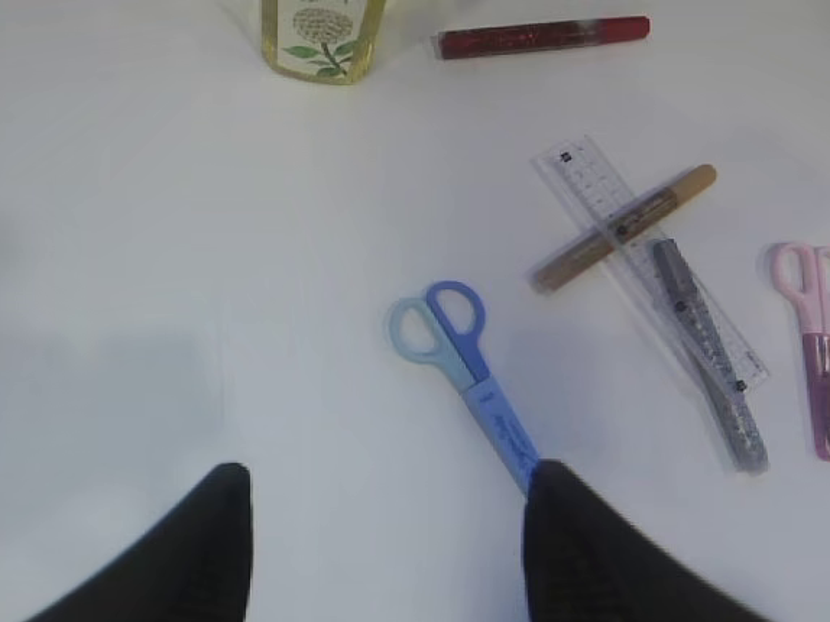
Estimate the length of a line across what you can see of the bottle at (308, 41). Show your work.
Real size ≈ 5.8 cm
Endpoints: (262, 41), (373, 41)
Size in the image = 373 − 262 = 111 px
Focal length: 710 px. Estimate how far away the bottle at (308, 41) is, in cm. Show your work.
Distance = focal length × real size / size in the image = 710 × 5.8 / 111 = 37.1 cm
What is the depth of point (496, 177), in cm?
39.3
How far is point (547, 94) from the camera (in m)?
0.413
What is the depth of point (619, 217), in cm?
39.5
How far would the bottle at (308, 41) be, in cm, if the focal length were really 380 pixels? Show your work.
Distance = focal length × real size / size in the image = 380 × 5.8 / 111 = 19.9 cm
